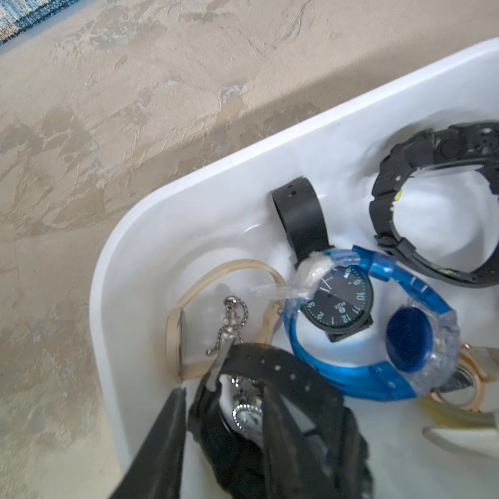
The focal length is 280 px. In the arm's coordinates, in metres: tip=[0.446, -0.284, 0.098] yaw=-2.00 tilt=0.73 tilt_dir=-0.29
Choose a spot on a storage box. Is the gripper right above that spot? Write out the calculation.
Storage box: at (214, 194)
Going straight down, the gripper lands at: (233, 382)
Error right in the picture ≈ -0.007 m
Error up in the picture ≈ 0.080 m
Picture right, in the arm's axes = (cos(yaw), sin(yaw)) = (cos(-2.00), sin(-2.00)) = (-0.416, -0.909)
Picture up, in the arm's axes = (-sin(yaw), cos(yaw)) = (0.909, -0.416)
Move = error right × picture right + error up × picture up = -0.007 × (-0.416, -0.909) + 0.080 × (0.909, -0.416) = (0.076, -0.027) m
Goal = tip + move = (0.446, -0.284) + (0.076, -0.027) = (0.522, -0.311) m
Distance to move = √(0.076² + (-0.027)²) = 0.081 m
Lined up (within 0.02 m)? 0.081 ≥ 0.02, so no
